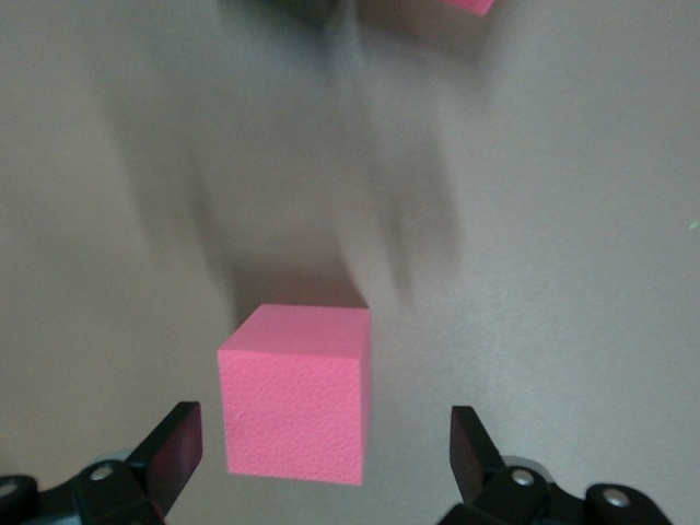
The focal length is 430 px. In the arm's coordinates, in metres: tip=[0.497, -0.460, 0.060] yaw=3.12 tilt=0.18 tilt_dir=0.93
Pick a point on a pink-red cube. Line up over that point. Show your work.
Pink-red cube: pixel (295, 393)
Spot straight below the gripper: (330, 415)
Error right in the picture ≈ -0.013 m
Error up in the picture ≈ 0.010 m
Picture right, in the arm's axes = (cos(yaw), sin(yaw)) = (cos(3.12), sin(3.12)) = (-1.000, 0.022)
Picture up, in the arm's axes = (-sin(yaw), cos(yaw)) = (-0.022, -1.000)
Move = error right × picture right + error up × picture up = -0.013 × (-1.000, 0.022) + 0.010 × (-0.022, -1.000) = (0.013, -0.010) m
New position = tip + move = (0.497, -0.460) + (0.013, -0.010) = (0.510, -0.470) m
Distance to move = √(0.013² + (-0.010)²) = 0.016 m
Already lined up (within 0.02 m)? 0.016 < 0.02, so yes
